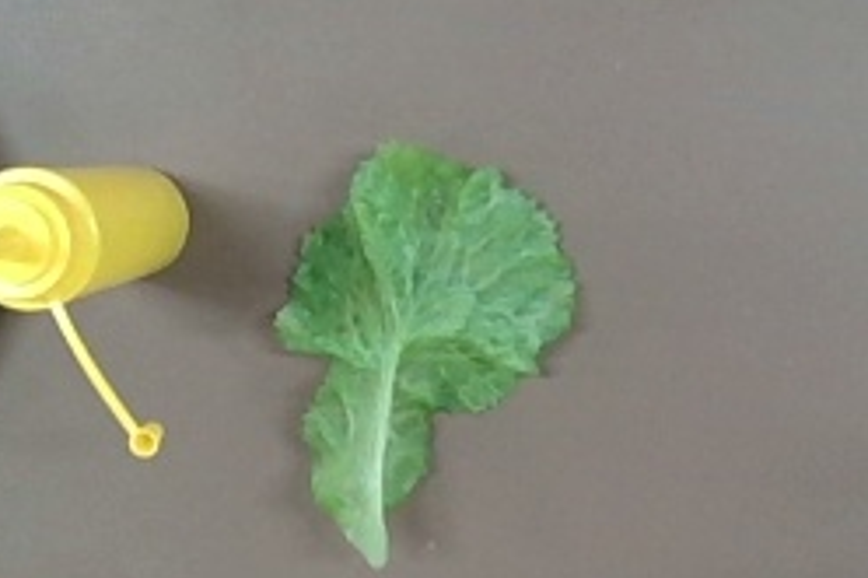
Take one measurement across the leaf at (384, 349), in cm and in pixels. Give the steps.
Real span ≈ 13.8 cm
Edge pixels: (308, 442), (514, 190)
Span in the image = √((514 - 308)² + (442 - 190)²) = 325 px
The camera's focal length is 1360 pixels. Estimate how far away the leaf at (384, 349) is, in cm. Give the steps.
Depth = focal length × real span / span in the image = 1360 × 13.8 / 325 = 57.7 cm
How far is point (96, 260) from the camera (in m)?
0.45
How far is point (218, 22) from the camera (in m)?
0.57
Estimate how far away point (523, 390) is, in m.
0.59
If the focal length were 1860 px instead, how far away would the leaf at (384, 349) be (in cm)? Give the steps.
Depth = focal length × real span / span in the image = 1860 × 13.8 / 325 = 79.0 cm
